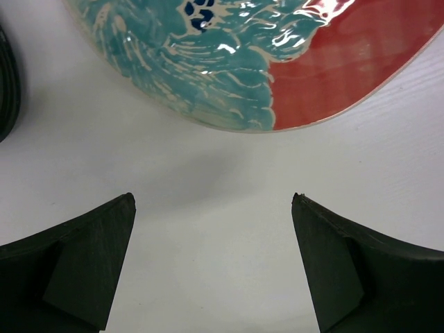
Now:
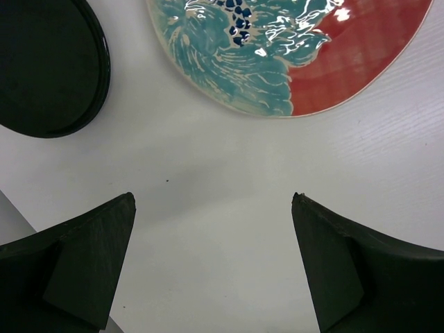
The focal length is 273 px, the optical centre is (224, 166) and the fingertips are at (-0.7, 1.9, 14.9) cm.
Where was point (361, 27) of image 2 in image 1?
[371, 8]
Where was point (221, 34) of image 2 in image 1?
[172, 15]
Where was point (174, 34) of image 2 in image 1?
[101, 15]
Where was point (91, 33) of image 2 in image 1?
out of view
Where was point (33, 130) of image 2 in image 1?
out of view
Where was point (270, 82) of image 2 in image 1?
[244, 84]
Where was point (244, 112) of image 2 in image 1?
[210, 126]
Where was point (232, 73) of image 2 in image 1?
[192, 72]
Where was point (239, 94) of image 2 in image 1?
[202, 100]
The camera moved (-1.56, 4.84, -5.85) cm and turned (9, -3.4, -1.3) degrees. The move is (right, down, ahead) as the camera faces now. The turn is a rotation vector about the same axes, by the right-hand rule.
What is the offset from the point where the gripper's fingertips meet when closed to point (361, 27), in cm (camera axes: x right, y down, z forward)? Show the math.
Match in image 1: (371, 8)
Lens distortion: small
Corrected for the turn = (371, 8) rotated by (-9, 3.4, 1.3) degrees = (384, 60)
Parallax in y = 60 - 27 = 33 px
Pixels from centre = 60 - 166 = -106 px
Depth = (focal length * move down - pixels from centre * move ahead) / parallax = (273 * 4.84 - (-106) * (-5.85)) / 33 = (1321.32 - 620.1) / 33 = 701.22 / 33 = 21.2 cm
Right of the camera: about 10.7 cm
Down from the camera: about -11.0 cm
From the fingertips = (right, down, depth) - fingertips = (10.7, -11.0, 21.2) - (-0.7, 1.9, 14.9) = (11.4, -12.9, 6.3) cm
Between the fingers? no
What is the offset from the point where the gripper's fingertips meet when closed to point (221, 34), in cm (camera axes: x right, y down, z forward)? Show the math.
Match in image 1: (172, 15)
Lens distortion: small
Corrected for the turn = (172, 15) rotated by (-9, 3.4, 1.3) degrees = (194, 67)
Parallax in y = 67 - 34 = 33 px
Pixels from centre = 67 - 166 = -99 px
Depth = (focal length * move down - pixels from centre * move ahead) / parallax = (273 * 4.84 - (-99) * (-5.85)) / 33 = (1321.32 - 579.15) / 33 = 742.17 / 33 = 22.5 cm
Right of the camera = (x - centre x) * depth / focal length = (221 - 224) * 22.5 / 273 = -0.2 cm
Down from the camera = (y - centre y) * depth / focal length = (34 - 166) * 22.5 / 273 = -10.9 cm
From the fingertips = (right, down, depth) - fingertips = (-0.2, -10.9, 22.5) - (-0.7, 1.9, 14.9) = (0.5, -12.8, 7.6) cm
Between the fingers? no
